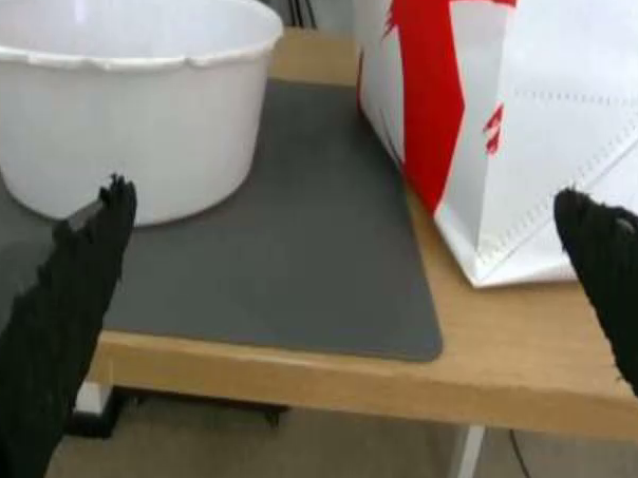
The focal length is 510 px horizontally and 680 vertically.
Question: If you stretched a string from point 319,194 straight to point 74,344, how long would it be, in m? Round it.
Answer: I'd say 0.32m.

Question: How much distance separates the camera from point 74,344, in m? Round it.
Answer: It's 0.09m away.

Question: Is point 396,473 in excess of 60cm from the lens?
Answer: yep

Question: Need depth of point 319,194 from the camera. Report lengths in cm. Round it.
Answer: Its depth is about 41cm.

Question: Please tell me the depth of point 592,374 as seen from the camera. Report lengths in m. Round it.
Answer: It's about 0.29m away.

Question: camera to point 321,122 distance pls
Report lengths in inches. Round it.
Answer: Around 21in.

